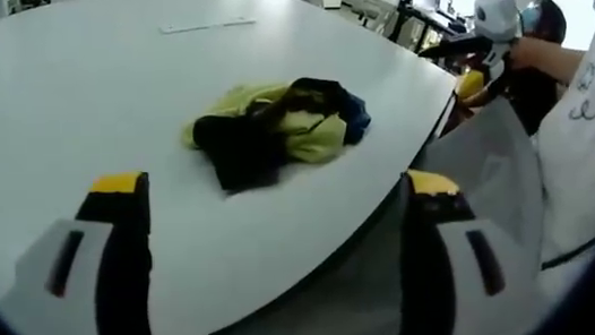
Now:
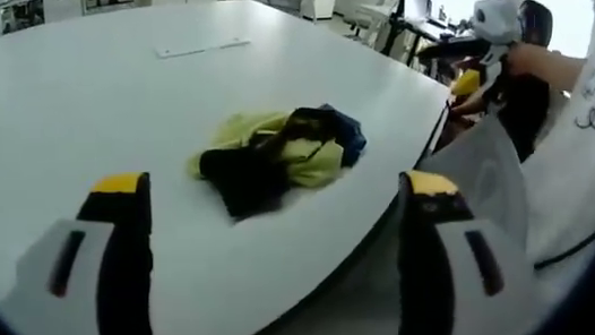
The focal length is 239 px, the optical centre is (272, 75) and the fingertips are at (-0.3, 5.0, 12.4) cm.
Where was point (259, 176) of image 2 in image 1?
[256, 148]
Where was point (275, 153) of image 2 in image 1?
[273, 122]
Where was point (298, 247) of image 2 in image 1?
[294, 226]
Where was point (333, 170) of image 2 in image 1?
[335, 146]
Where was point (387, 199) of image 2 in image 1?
[389, 184]
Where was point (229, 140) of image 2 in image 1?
[226, 108]
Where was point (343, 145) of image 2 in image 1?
[346, 120]
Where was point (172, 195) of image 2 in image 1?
[166, 169]
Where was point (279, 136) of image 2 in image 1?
[278, 105]
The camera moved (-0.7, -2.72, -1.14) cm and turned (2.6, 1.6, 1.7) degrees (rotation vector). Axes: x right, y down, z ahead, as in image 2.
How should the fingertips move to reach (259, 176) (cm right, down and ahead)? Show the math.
In image 1: (256, 148)
Lens distortion: too large to triangulate
Estimated depth ≈ 27.2 cm
Right of the camera ≈ -1.6 cm
Down from the camera ≈ 12.3 cm
From the fingertips = (right, down, depth) − fingertips = (-1.6, 12.3, 27.2) − (-0.3, 5.0, 12.4) = (-1.3, 7.3, 14.8) cm
Would closing now pinch that exact spot? no
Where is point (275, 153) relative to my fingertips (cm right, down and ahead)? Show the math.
In image 1: (273, 122)
Lens distortion: too large to triangulate
Estimated depth ≈ 29.3 cm
Right of the camera ≈ 0.4 cm
Down from the camera ≈ 9.9 cm
From the fingertips = (right, down, depth) − fingertips = (0.4, 9.9, 29.3) − (-0.3, 5.0, 12.4) = (0.7, 4.9, 16.9) cm
Would closing now pinch that exact spot? no
